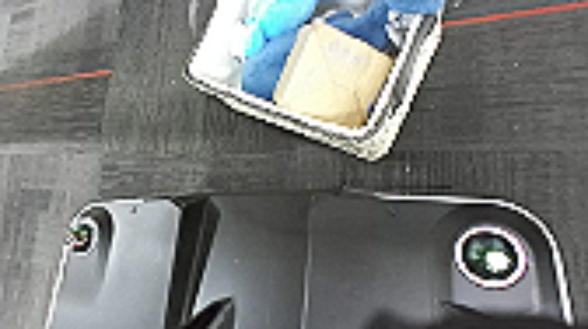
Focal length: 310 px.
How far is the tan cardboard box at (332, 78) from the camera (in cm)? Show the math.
Real span ~ 12.5 cm
Opposite edges: (316, 117), (349, 40)
Span in the image = sqrt((349 - 316)**2 + (117 - 40)**2) = 84 px
Depth = focal length * real span / span in the image = 310 * 12.5 / 84 = 46.1 cm
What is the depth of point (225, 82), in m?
0.656
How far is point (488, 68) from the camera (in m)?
0.544
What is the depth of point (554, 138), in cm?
49.3
